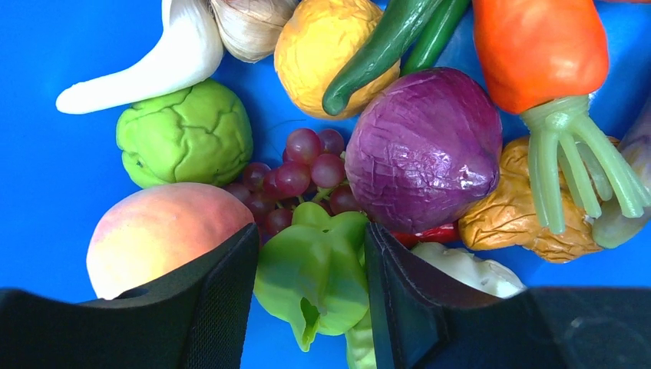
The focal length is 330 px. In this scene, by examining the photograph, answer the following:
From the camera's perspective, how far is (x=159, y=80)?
0.523 ft

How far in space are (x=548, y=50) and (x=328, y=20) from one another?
0.08 metres

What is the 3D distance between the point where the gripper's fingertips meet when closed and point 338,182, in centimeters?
2.7

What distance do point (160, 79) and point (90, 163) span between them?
0.200ft

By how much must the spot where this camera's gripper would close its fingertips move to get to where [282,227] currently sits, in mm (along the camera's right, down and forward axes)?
(-15, 1, 17)

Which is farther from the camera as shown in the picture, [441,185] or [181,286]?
[441,185]

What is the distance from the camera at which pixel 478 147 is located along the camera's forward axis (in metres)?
0.12

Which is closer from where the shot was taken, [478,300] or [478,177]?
[478,300]

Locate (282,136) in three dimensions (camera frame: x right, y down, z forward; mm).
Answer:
(-27, -31, 200)

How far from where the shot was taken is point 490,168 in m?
0.12

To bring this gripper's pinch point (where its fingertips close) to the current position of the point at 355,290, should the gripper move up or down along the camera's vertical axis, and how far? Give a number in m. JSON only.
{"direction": "down", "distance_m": 0.019}

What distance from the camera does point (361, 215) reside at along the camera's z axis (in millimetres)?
133

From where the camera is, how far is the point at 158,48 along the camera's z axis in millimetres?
157

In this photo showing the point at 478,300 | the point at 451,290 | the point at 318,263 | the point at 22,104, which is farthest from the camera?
the point at 22,104

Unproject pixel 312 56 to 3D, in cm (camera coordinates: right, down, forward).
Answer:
(-0.6, -5.2, 13.0)

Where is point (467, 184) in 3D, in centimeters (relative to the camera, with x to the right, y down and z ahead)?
(5.0, -0.2, 12.0)

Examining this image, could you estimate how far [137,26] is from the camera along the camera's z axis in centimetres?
15.9

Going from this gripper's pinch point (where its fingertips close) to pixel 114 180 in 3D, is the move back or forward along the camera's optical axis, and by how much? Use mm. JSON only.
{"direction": "forward", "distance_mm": 34}

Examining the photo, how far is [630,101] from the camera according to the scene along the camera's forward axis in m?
0.15

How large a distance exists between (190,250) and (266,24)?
101 mm

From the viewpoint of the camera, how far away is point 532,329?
0.105 feet

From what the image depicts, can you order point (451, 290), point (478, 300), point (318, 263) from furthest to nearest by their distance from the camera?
1. point (318, 263)
2. point (451, 290)
3. point (478, 300)

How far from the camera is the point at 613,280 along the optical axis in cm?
15.5

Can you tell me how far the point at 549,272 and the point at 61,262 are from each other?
255 millimetres

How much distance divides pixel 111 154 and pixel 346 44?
0.14 meters

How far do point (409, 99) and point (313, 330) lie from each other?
0.09 m

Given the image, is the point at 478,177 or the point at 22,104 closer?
the point at 478,177
